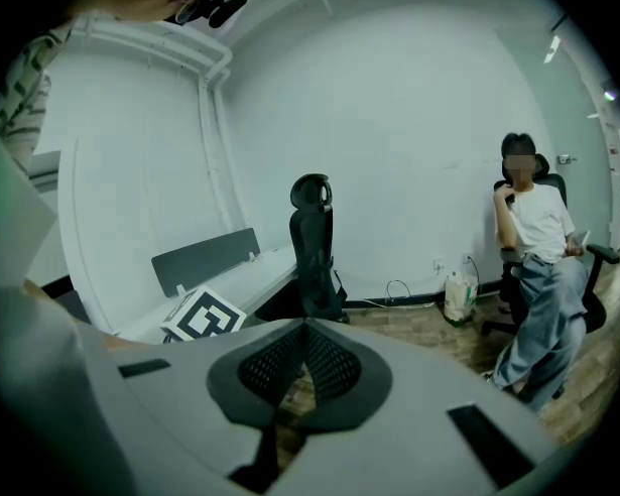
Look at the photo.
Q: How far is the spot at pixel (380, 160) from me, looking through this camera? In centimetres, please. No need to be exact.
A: 96
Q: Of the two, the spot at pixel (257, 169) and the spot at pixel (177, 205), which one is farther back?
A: spot at pixel (257, 169)
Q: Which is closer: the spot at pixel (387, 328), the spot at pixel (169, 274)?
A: spot at pixel (169, 274)
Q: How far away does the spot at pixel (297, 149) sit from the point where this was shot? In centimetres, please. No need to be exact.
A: 113
